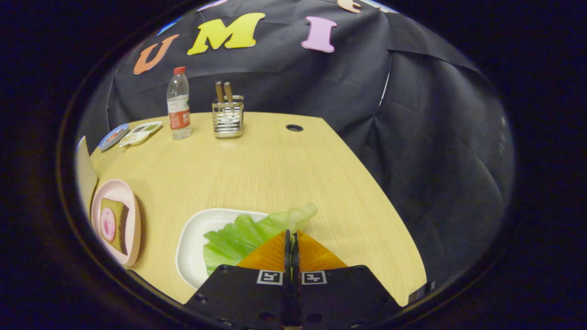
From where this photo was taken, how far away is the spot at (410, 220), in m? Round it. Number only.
0.53
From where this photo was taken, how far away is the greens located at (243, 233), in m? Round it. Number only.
0.15
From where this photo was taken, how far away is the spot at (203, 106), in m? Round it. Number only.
0.56
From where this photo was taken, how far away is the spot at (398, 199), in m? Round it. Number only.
0.62
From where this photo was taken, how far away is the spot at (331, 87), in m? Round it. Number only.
0.63
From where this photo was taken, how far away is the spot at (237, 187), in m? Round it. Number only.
0.23
